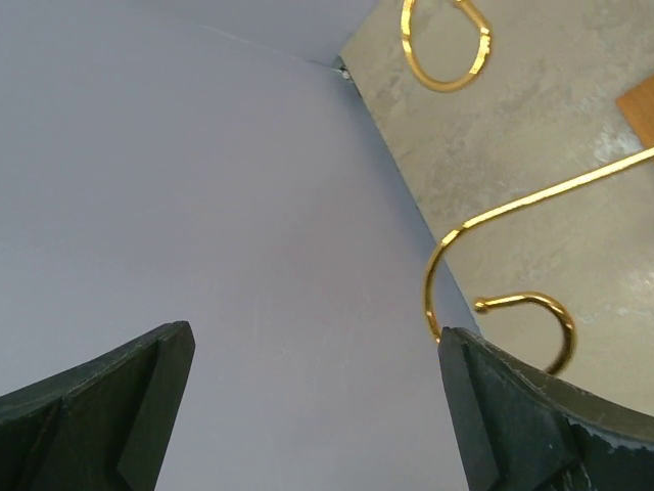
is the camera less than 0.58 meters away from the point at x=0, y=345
Yep.
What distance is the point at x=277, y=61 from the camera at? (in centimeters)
57.5 centimeters.
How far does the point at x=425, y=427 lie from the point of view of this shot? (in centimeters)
41.4 centimeters.
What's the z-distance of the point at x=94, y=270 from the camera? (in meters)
0.308 meters.
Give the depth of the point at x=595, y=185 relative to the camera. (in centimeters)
40.3 centimeters.
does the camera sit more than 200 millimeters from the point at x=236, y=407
Yep.
